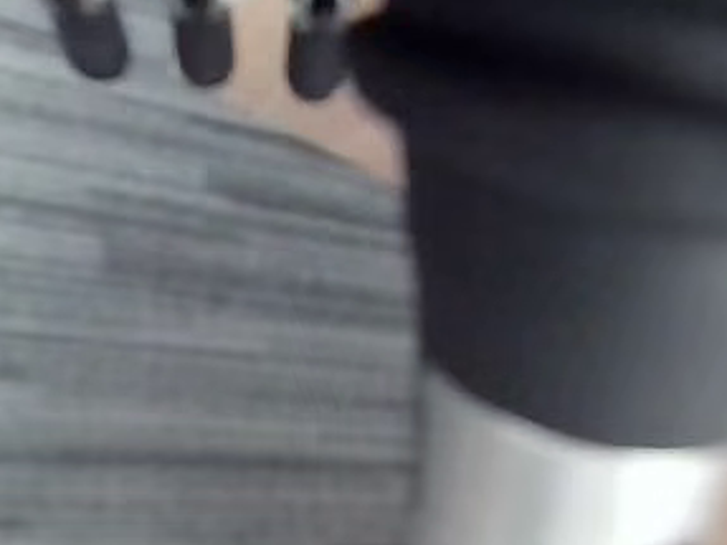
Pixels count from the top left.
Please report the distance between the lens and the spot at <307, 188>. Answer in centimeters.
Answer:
68.9 centimeters.
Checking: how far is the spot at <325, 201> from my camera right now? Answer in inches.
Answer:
27.4 inches.
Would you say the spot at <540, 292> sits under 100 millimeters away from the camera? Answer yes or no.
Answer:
Yes.
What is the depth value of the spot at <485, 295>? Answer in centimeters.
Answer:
7.9 centimeters.
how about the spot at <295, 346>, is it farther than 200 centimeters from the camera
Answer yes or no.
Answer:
No.
